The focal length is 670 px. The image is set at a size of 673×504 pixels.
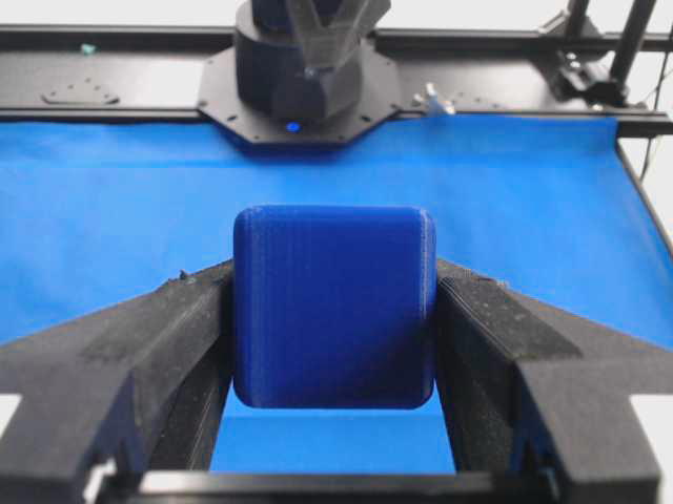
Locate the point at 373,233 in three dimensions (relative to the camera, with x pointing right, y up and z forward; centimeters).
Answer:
(0.9, 0.3, 12.0)

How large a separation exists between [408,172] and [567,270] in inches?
6.48

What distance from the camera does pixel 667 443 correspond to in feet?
0.29

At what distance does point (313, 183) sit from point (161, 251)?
5.83 inches

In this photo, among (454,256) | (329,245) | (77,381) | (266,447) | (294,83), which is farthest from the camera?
(294,83)

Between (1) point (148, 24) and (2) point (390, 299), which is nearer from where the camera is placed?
(2) point (390, 299)

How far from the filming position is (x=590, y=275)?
52.7cm

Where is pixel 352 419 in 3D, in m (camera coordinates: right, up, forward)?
(0.018, -0.112, 0.435)

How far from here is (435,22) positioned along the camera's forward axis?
818 mm

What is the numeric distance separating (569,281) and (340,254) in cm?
44.4

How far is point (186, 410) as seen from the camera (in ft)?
0.43

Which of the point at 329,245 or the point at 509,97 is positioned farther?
the point at 509,97

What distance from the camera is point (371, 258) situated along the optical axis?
120 mm

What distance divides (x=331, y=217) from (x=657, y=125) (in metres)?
0.64

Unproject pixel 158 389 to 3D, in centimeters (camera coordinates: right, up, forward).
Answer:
(-2.7, -2.3, 10.8)

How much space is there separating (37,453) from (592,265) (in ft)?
1.69

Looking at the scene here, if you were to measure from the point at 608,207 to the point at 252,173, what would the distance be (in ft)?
1.03

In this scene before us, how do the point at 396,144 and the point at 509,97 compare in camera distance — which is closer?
the point at 396,144

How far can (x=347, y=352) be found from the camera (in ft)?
0.40

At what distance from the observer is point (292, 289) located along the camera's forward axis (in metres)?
0.12

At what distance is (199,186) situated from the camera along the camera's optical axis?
0.58 m

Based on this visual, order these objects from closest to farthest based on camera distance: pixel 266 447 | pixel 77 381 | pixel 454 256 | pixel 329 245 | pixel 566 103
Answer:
pixel 77 381 → pixel 329 245 → pixel 266 447 → pixel 454 256 → pixel 566 103

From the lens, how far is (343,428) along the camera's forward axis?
430 millimetres
